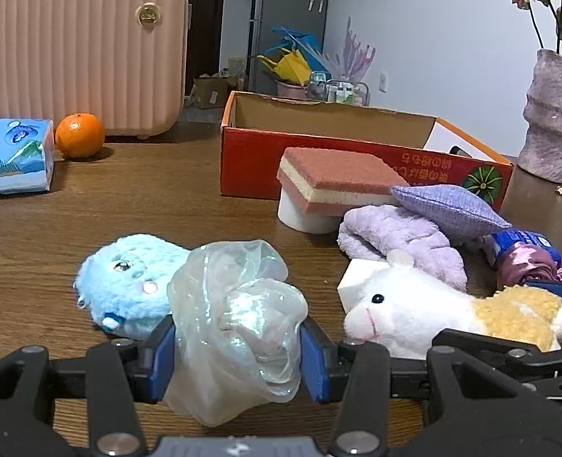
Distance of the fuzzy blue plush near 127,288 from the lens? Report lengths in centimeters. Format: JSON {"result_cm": 20.2}
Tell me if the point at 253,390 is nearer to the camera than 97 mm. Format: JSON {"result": false}
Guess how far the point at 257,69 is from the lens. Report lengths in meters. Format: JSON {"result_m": 2.958}
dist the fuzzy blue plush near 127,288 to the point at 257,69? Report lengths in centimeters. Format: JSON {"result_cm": 302.1}
